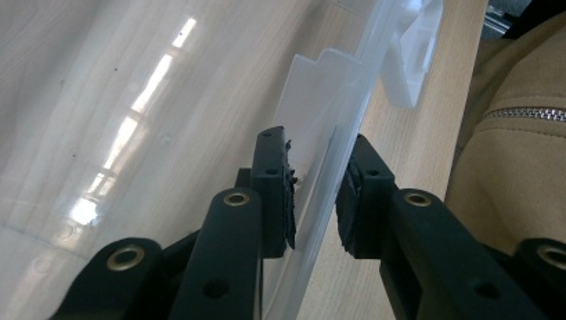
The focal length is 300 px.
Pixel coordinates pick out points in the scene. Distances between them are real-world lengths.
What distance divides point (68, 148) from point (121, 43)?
0.227ft

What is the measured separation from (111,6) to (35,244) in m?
0.143

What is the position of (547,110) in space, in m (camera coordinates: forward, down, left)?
(0.168, -0.028, -0.151)

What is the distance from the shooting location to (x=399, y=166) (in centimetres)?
19.0

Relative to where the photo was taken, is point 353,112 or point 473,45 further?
point 473,45

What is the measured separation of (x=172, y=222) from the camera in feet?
0.524

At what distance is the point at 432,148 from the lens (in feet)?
0.648

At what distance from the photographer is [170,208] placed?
161 mm

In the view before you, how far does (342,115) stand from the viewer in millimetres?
83

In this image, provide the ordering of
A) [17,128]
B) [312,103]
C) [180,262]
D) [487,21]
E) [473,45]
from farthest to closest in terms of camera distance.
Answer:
[487,21]
[473,45]
[17,128]
[312,103]
[180,262]

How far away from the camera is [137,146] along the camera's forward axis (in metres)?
0.166

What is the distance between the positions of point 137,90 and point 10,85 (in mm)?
65

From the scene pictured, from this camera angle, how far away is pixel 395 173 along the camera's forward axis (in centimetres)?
18.9

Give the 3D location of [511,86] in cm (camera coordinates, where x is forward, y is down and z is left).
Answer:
(19.0, -4.7, -14.7)

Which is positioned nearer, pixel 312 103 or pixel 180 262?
pixel 180 262

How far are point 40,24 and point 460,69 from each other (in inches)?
10.84

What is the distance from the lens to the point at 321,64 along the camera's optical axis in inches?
3.25

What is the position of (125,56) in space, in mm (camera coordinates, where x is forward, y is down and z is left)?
(178, -62, 94)

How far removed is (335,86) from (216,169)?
10.4cm

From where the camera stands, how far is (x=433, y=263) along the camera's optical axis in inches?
1.99

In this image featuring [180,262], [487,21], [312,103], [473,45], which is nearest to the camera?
[180,262]

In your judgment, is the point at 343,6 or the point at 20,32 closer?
the point at 20,32

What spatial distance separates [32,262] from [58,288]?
0.018 metres
